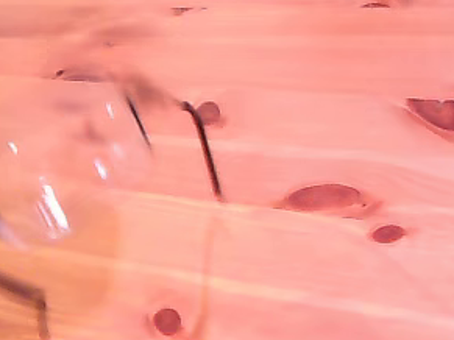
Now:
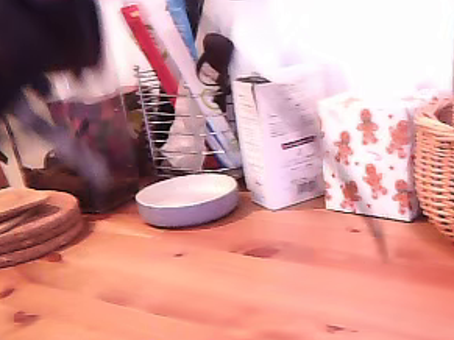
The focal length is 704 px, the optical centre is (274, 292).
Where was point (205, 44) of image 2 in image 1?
out of view
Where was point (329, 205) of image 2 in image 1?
out of view
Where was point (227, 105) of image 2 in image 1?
out of view
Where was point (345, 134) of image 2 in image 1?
out of view
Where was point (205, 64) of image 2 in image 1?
out of view
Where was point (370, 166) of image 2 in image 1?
out of view
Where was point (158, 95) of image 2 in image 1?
out of view
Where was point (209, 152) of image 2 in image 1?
out of view
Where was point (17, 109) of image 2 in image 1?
out of view
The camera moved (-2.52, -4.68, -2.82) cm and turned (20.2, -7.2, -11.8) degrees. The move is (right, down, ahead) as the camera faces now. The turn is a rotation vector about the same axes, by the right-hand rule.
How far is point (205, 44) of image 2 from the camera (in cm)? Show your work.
In image 1: out of view, so can't triangulate
Estimated depth ~ 84.6 cm
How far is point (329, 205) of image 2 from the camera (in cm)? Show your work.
In image 1: out of view, so can't triangulate
Estimated depth ~ 82.1 cm
